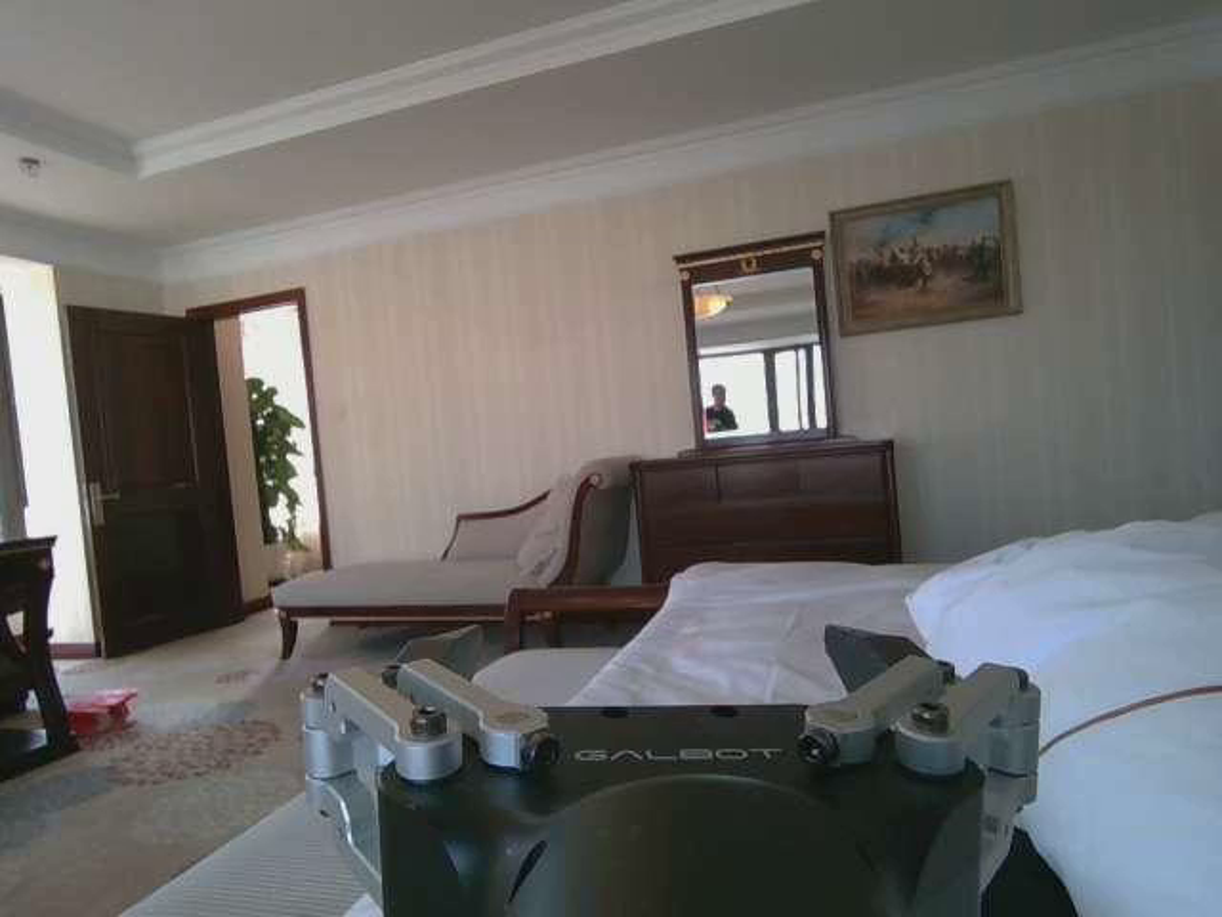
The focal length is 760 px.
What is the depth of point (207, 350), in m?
4.78
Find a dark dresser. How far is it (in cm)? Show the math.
Location: (816, 501)
Edges: (639, 520), (896, 498)
Size in the image = √((896 - 639)² + (520 - 498)²) = 258 px
Physical size ≈ 113.4 cm
Depth = focal length × physical size / size in the image = 760 × 113.4 / 258 = 334.0 cm
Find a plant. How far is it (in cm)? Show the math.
Location: (273, 425)
Edges: (272, 386), (290, 545)
Size in the image = √((290 - 272)² + (545 - 386)²) = 160 px
Physical size ≈ 107.2 cm
Depth = focal length × physical size / size in the image = 760 × 107.2 / 160 = 509.2 cm
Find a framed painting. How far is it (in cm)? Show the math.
Location: (930, 258)
Edges: (918, 198), (934, 323)
Size in the image = √((934 - 918)² + (323 - 198)²) = 126 px
Physical size ≈ 59.2 cm
Depth = focal length × physical size / size in the image = 760 × 59.2 / 126 = 357.1 cm
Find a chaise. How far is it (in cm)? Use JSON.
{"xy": [566, 535], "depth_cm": 337.9}
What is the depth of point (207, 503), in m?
4.74
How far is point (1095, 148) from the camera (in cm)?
329.2
